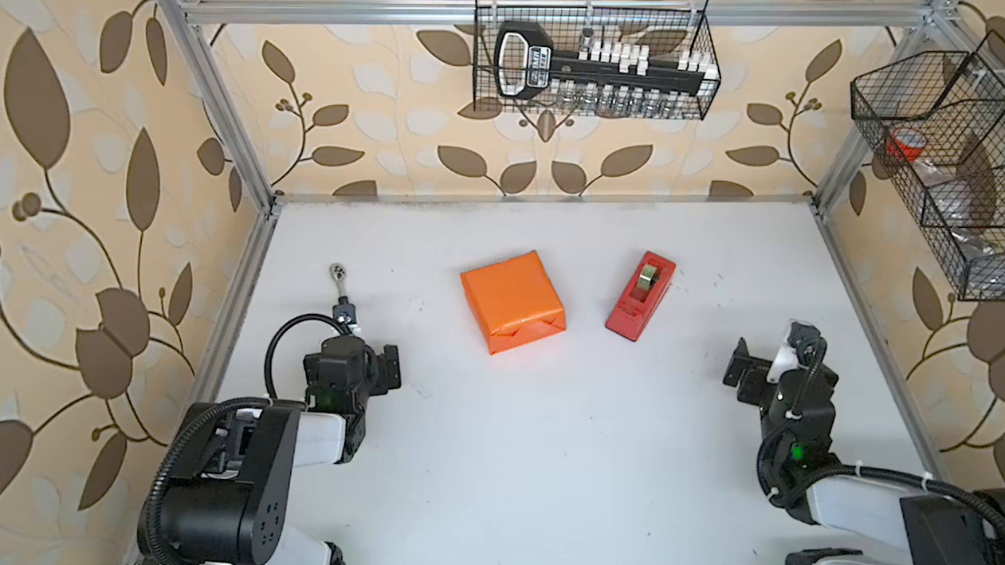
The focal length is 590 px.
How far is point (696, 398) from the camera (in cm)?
96.4
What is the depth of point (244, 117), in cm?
111.6
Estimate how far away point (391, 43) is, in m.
0.991
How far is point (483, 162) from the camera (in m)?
1.194
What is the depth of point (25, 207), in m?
0.665
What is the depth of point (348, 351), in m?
0.746
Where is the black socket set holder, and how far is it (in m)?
(525, 60), 0.852 m
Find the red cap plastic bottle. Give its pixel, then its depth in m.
(955, 195), 0.803 m
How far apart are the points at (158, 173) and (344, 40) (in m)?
0.367
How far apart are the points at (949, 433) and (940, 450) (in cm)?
3.2
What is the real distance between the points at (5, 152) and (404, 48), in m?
0.570
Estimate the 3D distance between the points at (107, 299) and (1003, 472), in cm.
126.3
